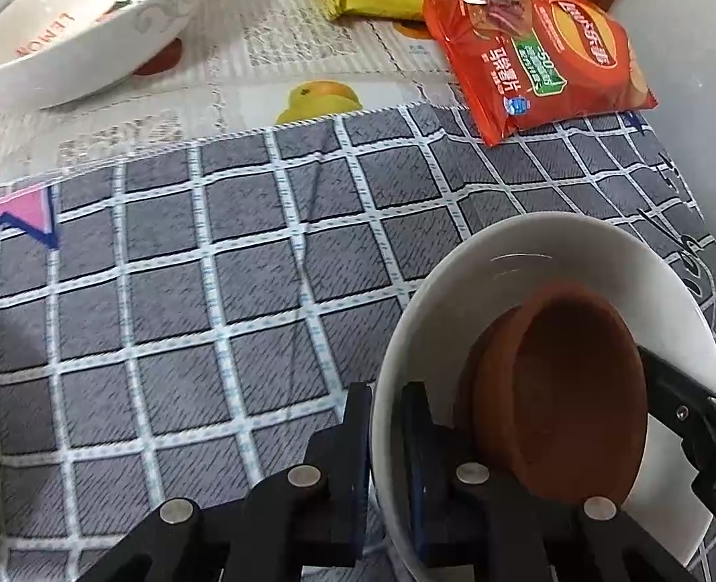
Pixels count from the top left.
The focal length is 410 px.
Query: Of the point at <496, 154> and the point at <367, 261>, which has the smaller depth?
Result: point at <367, 261>
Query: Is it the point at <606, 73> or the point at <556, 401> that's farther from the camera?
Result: point at <606, 73>
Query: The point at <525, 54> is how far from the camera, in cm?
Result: 21.0
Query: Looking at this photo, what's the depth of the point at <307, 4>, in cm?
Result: 28.1
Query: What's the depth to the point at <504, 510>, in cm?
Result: 6.4
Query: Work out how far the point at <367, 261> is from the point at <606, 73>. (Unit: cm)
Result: 22.6
